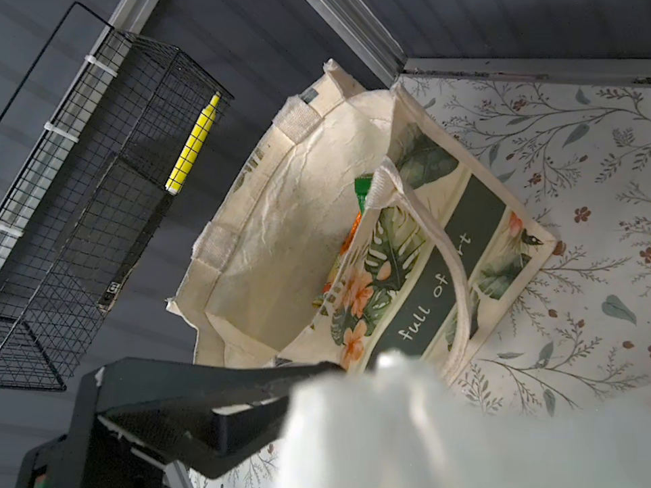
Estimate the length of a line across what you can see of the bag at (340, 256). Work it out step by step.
Physical size ≈ 28.0 cm
Endpoints: (237, 178), (470, 355)
Apparent size = √((470 − 237)² + (355 − 178)²) = 293 px
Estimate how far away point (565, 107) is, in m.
0.530
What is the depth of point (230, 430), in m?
0.182
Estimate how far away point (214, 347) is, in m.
0.386
